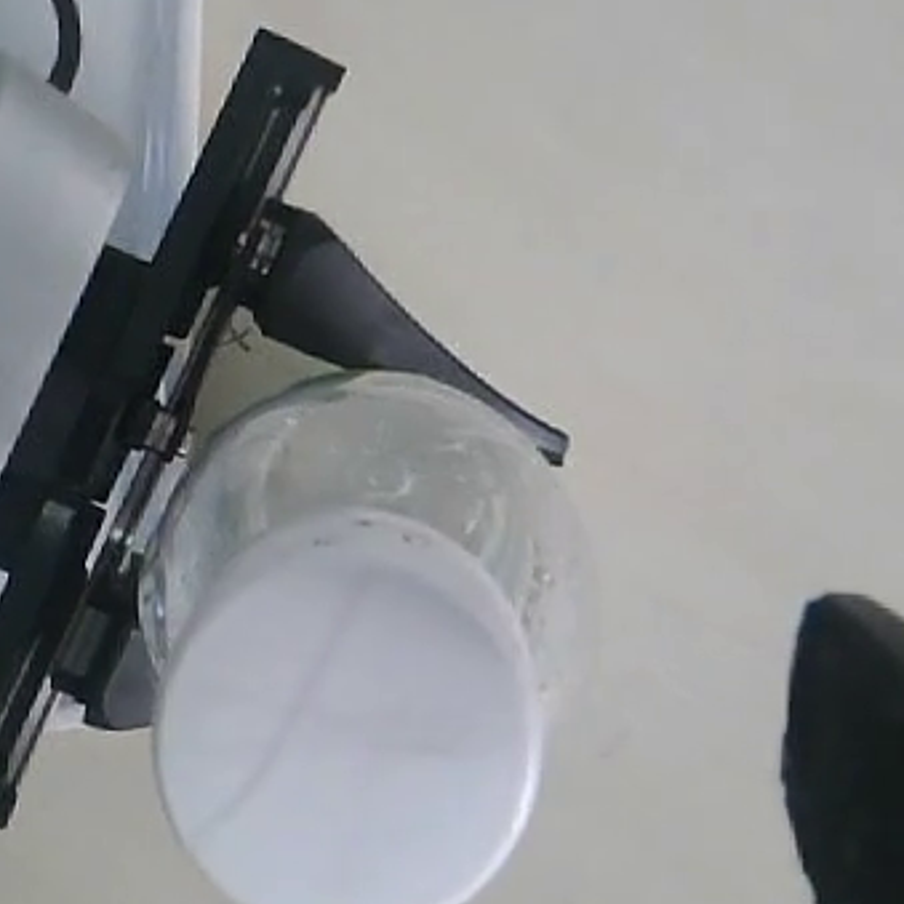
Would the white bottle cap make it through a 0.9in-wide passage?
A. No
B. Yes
A.
